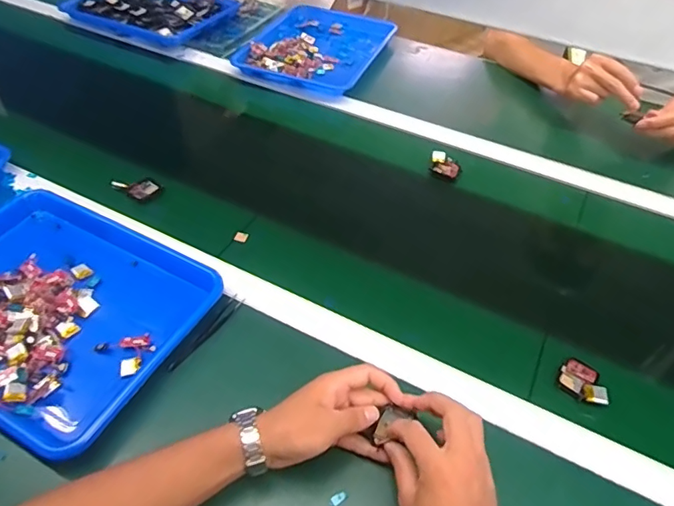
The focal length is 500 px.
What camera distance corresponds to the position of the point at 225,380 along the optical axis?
0.576m

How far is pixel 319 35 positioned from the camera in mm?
1071

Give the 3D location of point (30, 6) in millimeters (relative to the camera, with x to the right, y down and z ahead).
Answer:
(-661, -531, 1090)

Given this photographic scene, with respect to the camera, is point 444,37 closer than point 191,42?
No

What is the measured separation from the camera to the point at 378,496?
17.91 inches

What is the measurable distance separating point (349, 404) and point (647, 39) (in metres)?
0.359

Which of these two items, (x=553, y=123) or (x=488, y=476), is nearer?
(x=488, y=476)

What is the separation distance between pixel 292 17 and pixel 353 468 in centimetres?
95.9

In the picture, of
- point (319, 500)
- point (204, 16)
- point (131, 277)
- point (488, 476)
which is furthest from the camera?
point (204, 16)

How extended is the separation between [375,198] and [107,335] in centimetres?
44.5

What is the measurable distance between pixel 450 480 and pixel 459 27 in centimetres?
217.0

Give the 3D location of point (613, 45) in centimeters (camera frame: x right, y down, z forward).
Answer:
(15.8, -11.9, 28.9)

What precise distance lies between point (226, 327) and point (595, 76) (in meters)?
0.691

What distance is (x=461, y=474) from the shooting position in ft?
1.286

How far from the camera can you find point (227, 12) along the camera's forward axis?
3.474 ft

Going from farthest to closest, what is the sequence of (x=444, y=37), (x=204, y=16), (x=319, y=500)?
1. (x=444, y=37)
2. (x=204, y=16)
3. (x=319, y=500)

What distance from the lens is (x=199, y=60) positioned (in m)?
0.981

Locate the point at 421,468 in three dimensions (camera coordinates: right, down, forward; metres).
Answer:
(0.067, 0.171, 0.401)

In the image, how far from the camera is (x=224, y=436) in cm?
43.0

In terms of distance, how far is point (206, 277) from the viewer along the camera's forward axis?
58.0cm

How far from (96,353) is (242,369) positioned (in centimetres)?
15.7

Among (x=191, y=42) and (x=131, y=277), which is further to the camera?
(x=191, y=42)

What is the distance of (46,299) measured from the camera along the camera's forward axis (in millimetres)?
557
